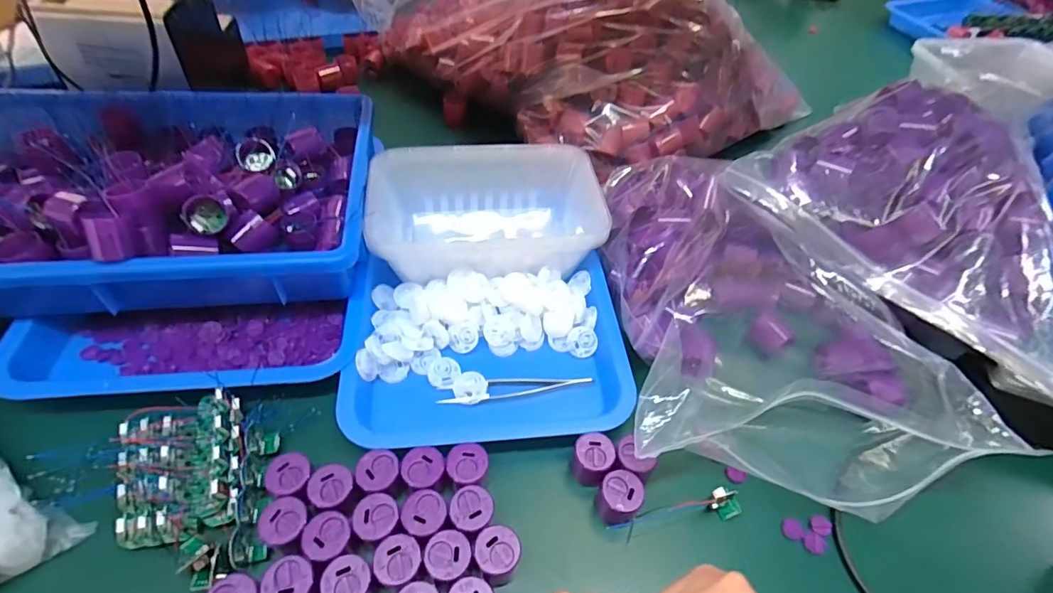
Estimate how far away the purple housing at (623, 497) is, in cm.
35.1
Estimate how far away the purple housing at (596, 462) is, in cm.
36.7
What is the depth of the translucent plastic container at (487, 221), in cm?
49.8
